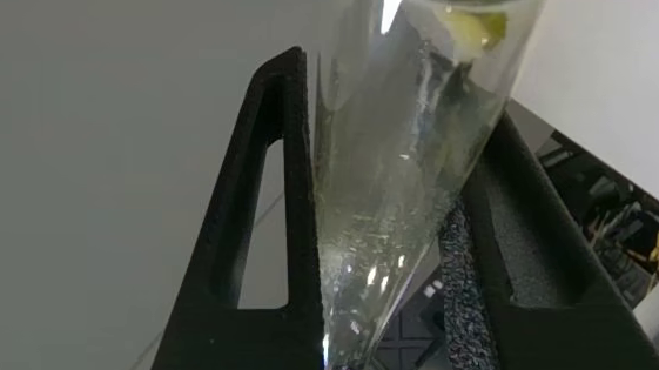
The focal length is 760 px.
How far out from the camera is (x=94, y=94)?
598 mm

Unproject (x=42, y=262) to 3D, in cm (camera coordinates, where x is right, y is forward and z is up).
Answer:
(-25.0, 66.2, -6.7)

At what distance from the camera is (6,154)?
0.581 meters

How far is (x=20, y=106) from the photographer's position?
56.3 cm

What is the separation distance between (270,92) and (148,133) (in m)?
0.556

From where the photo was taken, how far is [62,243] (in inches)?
26.18

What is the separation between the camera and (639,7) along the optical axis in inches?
11.74

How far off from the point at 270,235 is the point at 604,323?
0.725 metres

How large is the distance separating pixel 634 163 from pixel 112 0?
15.72 inches

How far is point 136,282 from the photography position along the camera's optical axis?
75.2 centimetres

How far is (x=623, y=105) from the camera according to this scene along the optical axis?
0.436 meters

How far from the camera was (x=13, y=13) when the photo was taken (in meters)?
0.517

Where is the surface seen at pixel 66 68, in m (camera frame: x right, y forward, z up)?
(-0.202, 0.567, 0.089)

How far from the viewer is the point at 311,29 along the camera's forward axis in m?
0.696

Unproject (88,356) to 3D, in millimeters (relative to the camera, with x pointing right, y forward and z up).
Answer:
(-242, 775, -170)

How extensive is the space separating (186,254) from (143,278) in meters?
0.047
